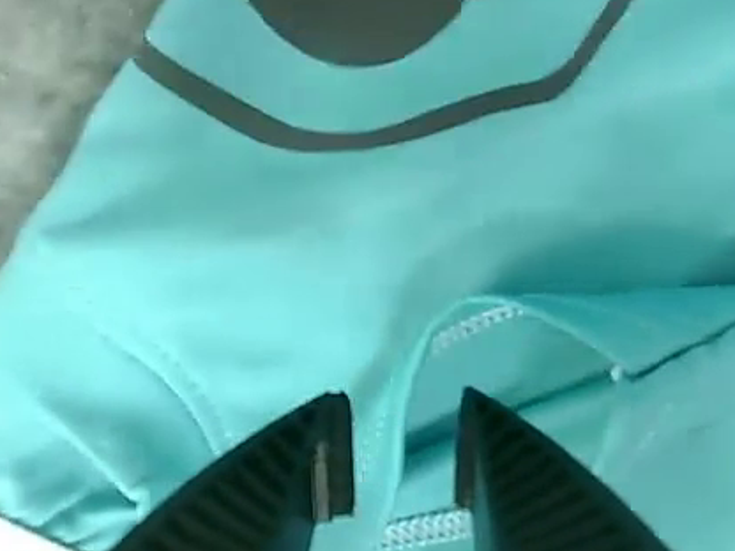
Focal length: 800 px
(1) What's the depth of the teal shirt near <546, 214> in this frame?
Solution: 15.0 cm
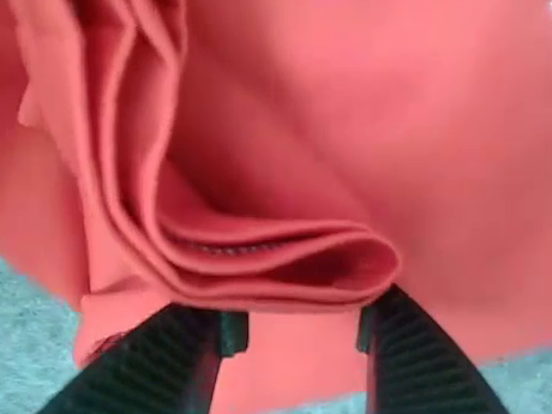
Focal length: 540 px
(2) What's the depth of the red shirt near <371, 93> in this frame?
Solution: 11.4 cm
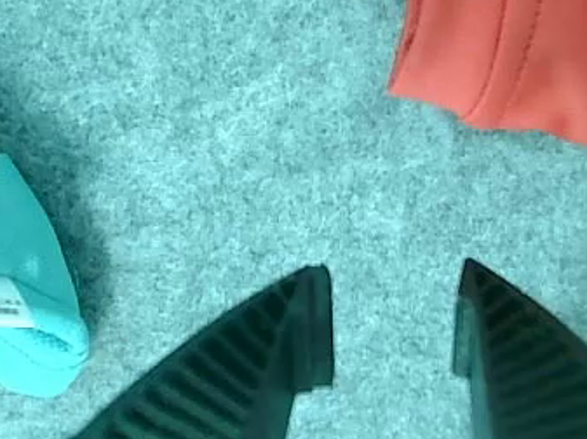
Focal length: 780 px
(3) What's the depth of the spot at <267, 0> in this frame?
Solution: 17.4 cm
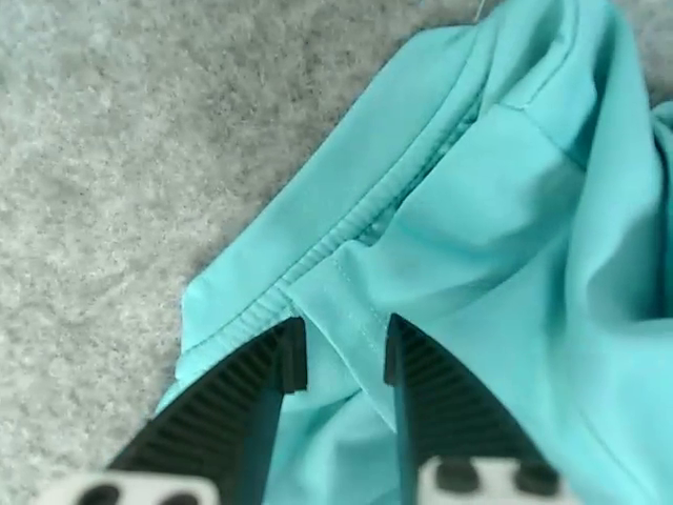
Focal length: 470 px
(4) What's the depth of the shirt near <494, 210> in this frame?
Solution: 13.5 cm
